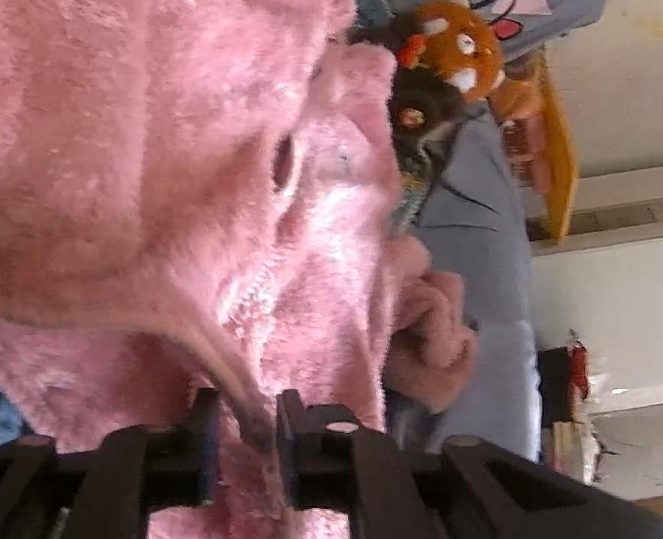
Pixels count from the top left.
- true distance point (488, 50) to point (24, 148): 69 cm.
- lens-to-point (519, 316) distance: 66 cm.
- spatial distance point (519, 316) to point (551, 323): 47 cm.
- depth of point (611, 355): 109 cm.
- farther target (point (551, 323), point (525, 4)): Point (551, 323).
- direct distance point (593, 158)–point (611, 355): 47 cm.
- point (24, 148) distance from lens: 13 cm.
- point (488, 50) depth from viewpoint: 70 cm.
